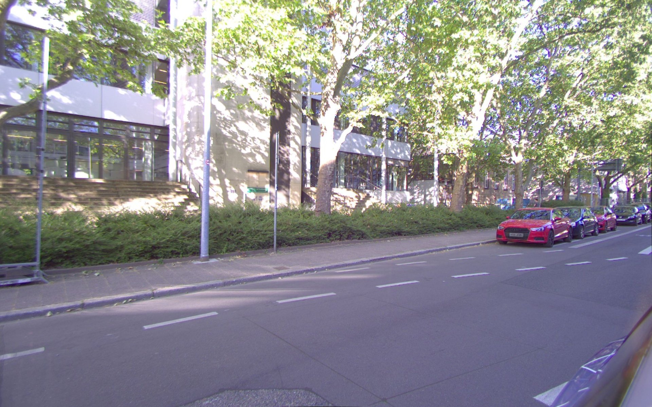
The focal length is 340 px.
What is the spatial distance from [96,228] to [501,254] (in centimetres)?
1058

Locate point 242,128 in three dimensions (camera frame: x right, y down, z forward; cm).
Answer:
(-412, -359, 1750)

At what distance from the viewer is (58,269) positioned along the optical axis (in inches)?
251

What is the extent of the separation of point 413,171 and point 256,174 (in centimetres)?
3646

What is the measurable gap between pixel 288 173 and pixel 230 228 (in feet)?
34.5

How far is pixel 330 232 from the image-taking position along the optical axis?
36.6 ft

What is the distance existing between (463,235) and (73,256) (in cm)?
1354

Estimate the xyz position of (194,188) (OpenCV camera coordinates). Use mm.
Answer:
(-6238, -521, 16558)

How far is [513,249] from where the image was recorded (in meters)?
11.1

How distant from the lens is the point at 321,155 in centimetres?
1141

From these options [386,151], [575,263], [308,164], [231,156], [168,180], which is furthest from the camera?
[386,151]

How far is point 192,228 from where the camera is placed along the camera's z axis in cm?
859

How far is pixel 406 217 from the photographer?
14.5 m

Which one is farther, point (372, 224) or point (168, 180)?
point (168, 180)

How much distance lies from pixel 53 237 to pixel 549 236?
14.3 meters

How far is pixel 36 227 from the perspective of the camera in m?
6.68

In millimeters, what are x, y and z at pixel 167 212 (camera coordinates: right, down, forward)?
(-4240, 350, 9252)

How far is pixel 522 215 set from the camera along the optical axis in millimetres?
14377

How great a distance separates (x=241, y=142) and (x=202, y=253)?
34.4 ft

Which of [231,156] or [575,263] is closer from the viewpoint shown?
[575,263]

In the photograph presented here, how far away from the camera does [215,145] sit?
655 inches

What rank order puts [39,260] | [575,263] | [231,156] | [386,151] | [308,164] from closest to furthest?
[39,260] < [575,263] < [231,156] < [308,164] < [386,151]
